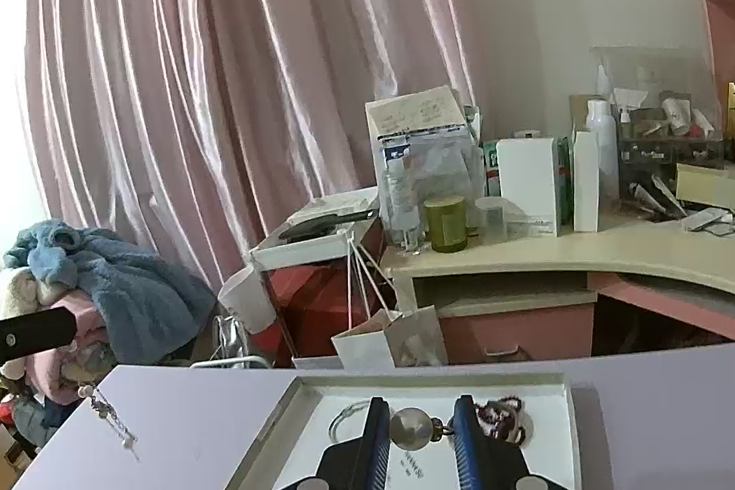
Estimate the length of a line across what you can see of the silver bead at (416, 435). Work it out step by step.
True size ~ 1.4 cm
Endpoints: (416, 407), (416, 451)
Size in pixels = 451 - 407 = 44 px
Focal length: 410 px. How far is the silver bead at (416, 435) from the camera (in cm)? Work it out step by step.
Depth = focal length * true size / size in pixels = 410 * 1.4 / 44 = 13.0 cm
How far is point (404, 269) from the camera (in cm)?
73.0
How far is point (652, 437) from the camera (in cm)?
31.2
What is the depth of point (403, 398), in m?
0.423
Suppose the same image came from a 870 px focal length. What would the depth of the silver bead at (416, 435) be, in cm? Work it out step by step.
Depth = focal length * true size / size in pixels = 870 * 1.4 / 44 = 27.7 cm
